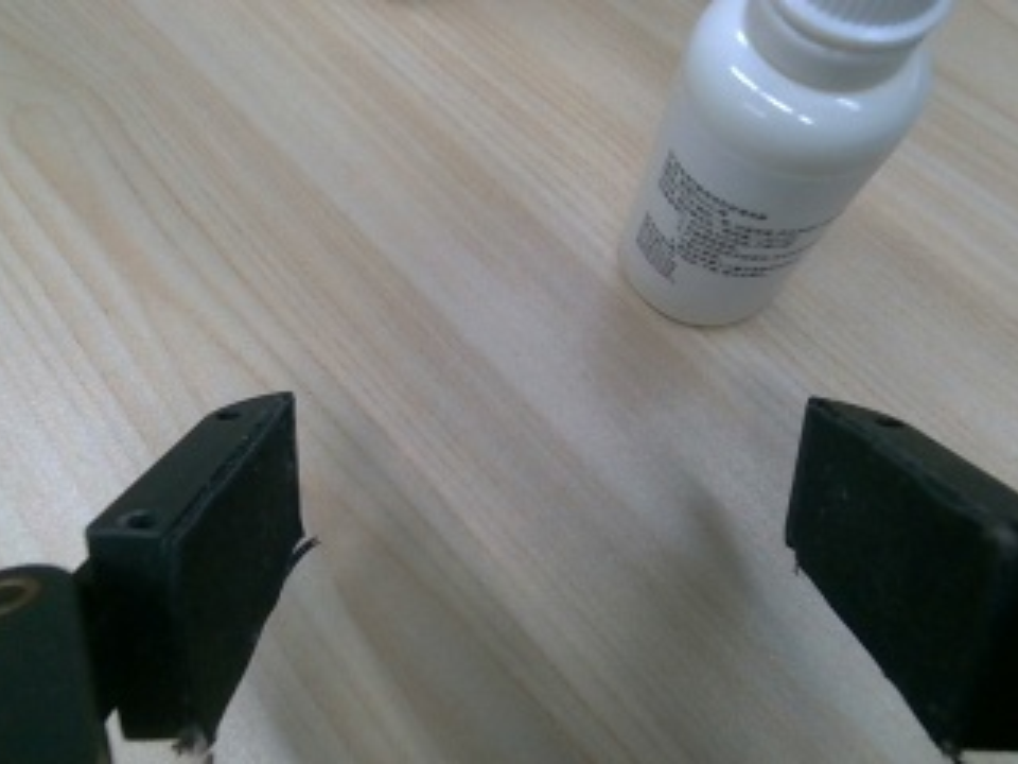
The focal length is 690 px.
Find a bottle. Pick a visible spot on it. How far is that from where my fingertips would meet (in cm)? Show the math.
Where the fingertips would meet: pixel (530, 434), depth ≈ 11.2 cm
Bottle: pixel (758, 157), depth ≈ 8.7 cm
Ahead = object depth − fingertip depth = 8.7 − 11.2 = -2.5 cm
Right of the fingertips ≈ 2.7 cm
Down from the fingertips ≈ -3.7 cm
Distance = √(ahead² + right² + down²) = √((-2.5)² + 2.7² + (-3.7)²) = 5.2 cm
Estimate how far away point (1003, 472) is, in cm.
12.0
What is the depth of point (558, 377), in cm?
12.5
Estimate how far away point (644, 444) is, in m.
0.121
